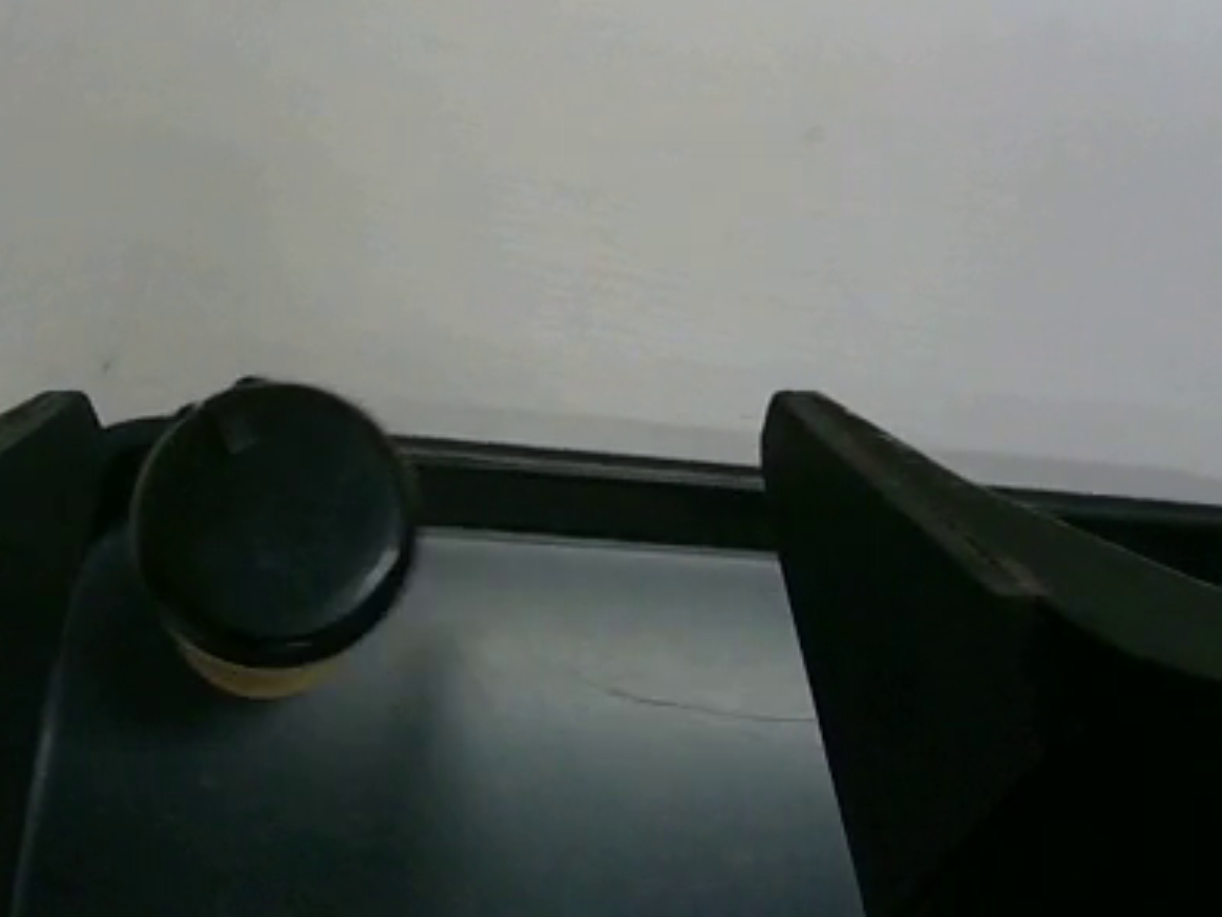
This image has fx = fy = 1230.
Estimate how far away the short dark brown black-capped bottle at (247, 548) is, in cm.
17.4
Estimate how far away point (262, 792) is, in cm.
25.7
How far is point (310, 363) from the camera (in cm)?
29.3
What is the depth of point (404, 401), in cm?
29.3
